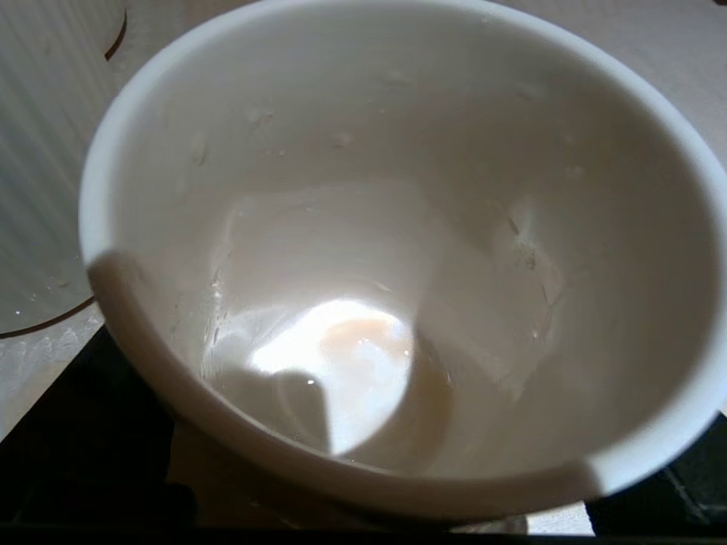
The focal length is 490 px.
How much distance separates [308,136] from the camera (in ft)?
0.40

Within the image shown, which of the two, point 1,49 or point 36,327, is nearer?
point 1,49

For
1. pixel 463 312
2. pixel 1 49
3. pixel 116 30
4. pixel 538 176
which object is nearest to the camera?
pixel 1 49

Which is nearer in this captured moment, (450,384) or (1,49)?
(1,49)

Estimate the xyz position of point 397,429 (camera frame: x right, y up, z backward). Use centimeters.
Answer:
(1.1, -5.1, -15.9)

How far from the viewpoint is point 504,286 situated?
0.14 m

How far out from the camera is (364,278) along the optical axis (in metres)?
0.17

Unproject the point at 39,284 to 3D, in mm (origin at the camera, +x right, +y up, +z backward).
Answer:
(-96, -3, -138)

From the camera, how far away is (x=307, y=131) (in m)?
0.12

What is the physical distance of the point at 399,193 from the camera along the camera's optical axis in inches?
5.52

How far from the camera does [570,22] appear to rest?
0.27 m

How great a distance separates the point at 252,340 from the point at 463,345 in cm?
6.8

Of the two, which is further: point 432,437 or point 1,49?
point 432,437

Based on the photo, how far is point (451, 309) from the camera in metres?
0.16

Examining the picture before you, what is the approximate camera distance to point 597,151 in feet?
0.34

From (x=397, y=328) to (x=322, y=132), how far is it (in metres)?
0.08

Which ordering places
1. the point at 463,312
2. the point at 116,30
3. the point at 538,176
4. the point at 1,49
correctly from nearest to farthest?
the point at 1,49, the point at 538,176, the point at 463,312, the point at 116,30

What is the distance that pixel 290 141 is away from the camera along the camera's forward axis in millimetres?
119

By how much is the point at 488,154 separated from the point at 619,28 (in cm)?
22.0

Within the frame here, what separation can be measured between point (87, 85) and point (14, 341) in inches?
3.71

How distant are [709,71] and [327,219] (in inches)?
9.45

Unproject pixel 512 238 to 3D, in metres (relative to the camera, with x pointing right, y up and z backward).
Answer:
(0.038, 0.009, -0.130)
